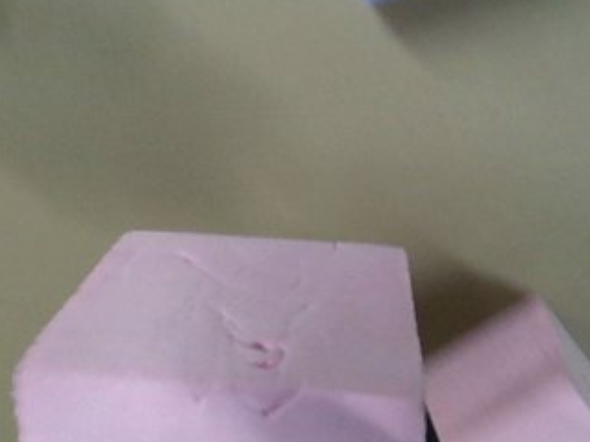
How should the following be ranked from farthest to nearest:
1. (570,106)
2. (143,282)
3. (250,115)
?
(250,115), (570,106), (143,282)

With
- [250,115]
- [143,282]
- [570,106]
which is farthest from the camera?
[250,115]

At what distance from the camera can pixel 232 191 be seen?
0.274 m

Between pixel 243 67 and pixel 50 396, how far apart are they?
16.9 centimetres

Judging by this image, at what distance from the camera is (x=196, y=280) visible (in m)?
0.143

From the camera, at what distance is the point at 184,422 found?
0.373 ft

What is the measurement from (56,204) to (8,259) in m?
0.035

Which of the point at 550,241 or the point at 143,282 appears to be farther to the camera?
the point at 550,241

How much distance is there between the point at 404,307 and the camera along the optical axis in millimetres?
136

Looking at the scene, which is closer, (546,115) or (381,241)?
(546,115)

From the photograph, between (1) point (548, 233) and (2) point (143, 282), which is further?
(1) point (548, 233)

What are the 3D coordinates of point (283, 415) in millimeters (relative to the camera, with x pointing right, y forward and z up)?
(-2, 112, -29)

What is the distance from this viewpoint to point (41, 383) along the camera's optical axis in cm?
11.4

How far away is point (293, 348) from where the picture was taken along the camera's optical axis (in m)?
0.122

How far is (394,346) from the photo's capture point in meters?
0.123

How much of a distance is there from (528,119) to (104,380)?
0.600 feet

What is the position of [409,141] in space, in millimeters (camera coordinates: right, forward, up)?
(41, 256, 29)

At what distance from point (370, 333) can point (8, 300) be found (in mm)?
227

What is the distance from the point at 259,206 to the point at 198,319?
14.6 centimetres

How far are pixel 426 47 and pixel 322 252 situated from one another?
118mm

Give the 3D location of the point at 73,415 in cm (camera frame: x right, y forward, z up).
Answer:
(-3.5, 11.5, -3.1)

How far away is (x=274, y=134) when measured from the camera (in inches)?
10.42

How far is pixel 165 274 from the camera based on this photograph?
0.145 meters
